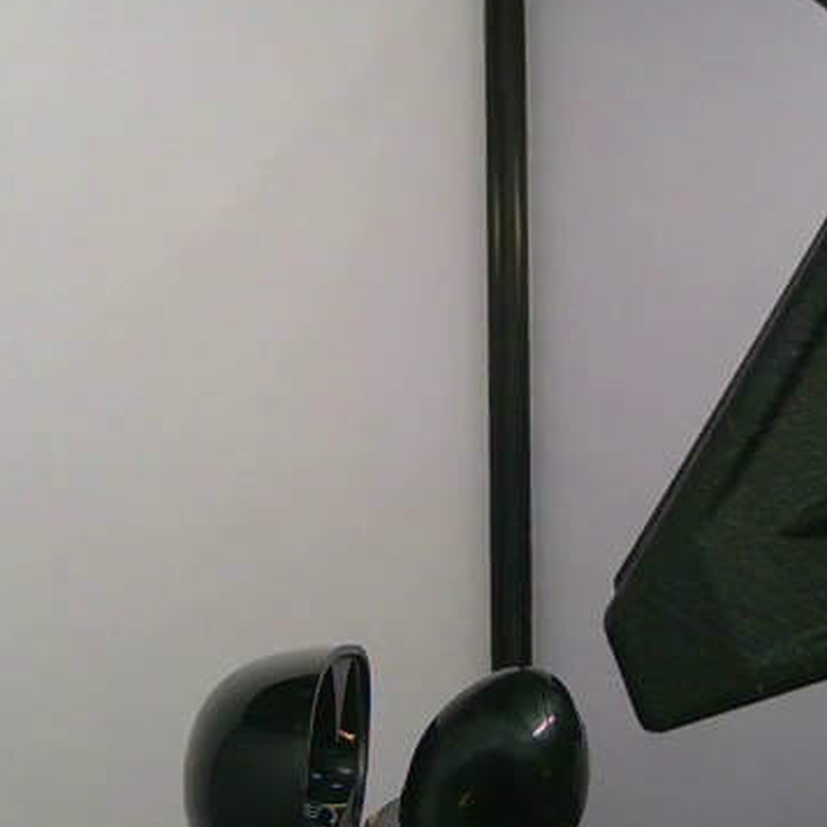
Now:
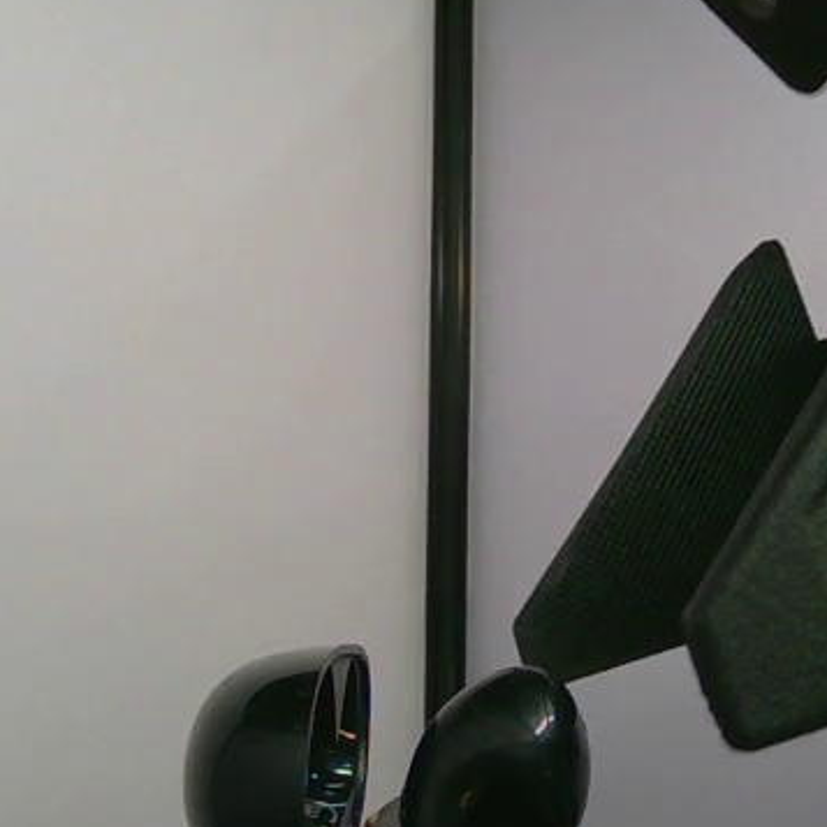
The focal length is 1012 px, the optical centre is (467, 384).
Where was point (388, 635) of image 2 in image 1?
[452, 590]
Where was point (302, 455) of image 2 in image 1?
[361, 409]
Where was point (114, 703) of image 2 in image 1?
[181, 658]
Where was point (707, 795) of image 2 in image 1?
[781, 749]
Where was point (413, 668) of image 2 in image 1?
[478, 622]
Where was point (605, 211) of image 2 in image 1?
[667, 152]
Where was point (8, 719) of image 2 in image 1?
[77, 675]
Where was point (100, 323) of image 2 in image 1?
[155, 279]
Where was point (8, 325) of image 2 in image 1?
[63, 284]
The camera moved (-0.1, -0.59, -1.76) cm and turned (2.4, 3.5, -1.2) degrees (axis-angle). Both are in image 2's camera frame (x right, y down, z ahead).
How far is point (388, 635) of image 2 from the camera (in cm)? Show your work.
Match in image 1: (452, 590)
Lens distortion: small
Without the rotation = (452, 590) rotated by (-2.4, -3.5, 1.2) degrees = (385, 634)
Parallax in x = 385 − 388 = -3 px, too small to triangulate
Estimated depth ≈ 91.8 cm
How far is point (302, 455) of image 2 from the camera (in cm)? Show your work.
Match in image 1: (361, 409)
Lens distortion: small
Without the rotation = (361, 409) rotated by (-2.4, -3.5, 1.2) degrees = (297, 449)
Parallax in y = 449 − 455 = -6 px, too small to triangulate
Estimated depth ≈ 85.2 cm
